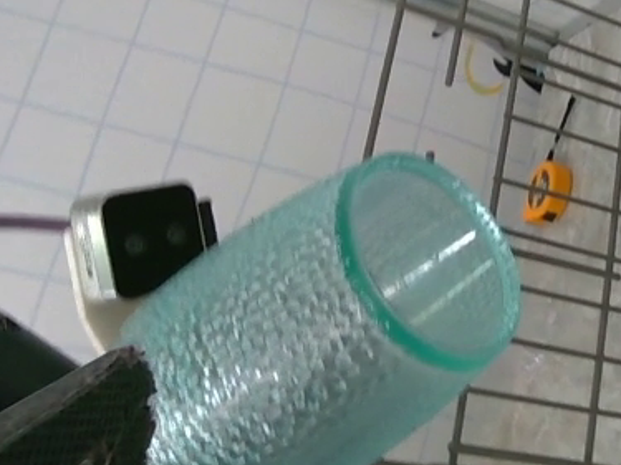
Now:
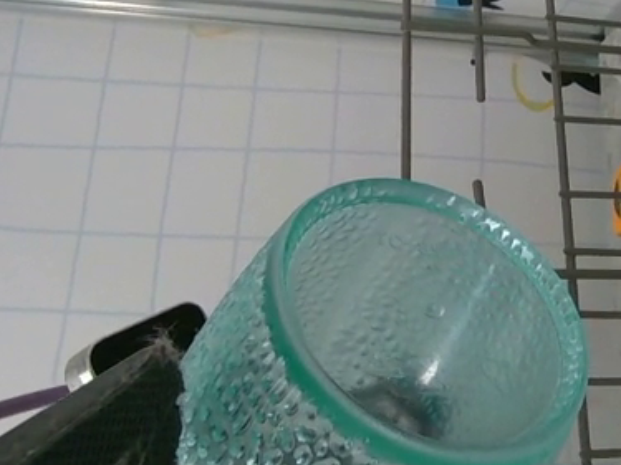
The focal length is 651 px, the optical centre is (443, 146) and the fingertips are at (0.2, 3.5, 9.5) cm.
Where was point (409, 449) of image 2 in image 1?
[409, 335]
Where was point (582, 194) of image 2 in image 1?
[509, 182]
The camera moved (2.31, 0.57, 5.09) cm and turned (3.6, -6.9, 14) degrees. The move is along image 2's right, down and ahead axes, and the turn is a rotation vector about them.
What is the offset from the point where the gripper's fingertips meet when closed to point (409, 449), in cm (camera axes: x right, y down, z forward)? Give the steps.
Match in image 1: (409, 335)
Lens distortion: small
Without the rotation = (409, 335) rotated by (-3.6, 6.9, -14) degrees = (540, 374)
Disparity in x = 540 - 409 = 131 px
Pixels from centre = 540 - 443 = 97 px
Depth = (focal length * move right - pixels from centre * move ahead) / disparity = (651 * 2.31 - 97 * 5.09) / 131 = (1503.81 - 493.73) / 131 = 1010.08 / 131 = 7.7 cm
Right of the camera = (x - centre x) * depth / focal length = (409 - 443) * 7.7 / 651 = -0.4 cm
Down from the camera = (y - centre y) * depth / focal length = (449 - 146) * 7.7 / 651 = 3.6 cm
Offset = (right, down, depth) - fingertips = (-0.4, 3.6, 7.7) - (0.2, 3.5, 9.5) = (-0.6, 0.1, -1.8) cm
Would closing now pinch that exact spot? yes
